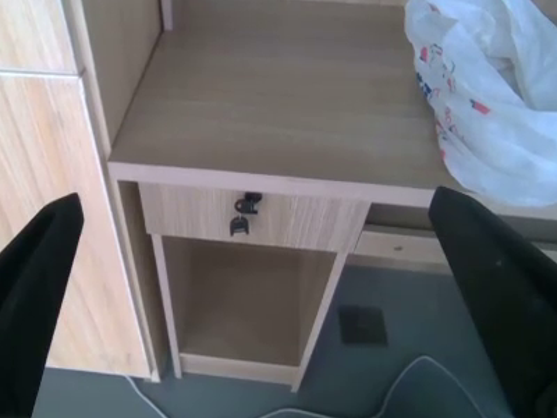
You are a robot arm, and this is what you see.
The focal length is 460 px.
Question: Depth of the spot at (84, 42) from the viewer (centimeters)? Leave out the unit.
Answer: 40.9

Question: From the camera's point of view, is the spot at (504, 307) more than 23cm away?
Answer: No

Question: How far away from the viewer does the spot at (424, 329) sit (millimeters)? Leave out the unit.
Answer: 1136

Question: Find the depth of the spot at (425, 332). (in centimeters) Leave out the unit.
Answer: 113.4

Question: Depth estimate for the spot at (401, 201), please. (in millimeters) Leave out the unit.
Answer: 533

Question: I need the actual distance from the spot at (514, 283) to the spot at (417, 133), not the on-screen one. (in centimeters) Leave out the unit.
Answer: 51.2

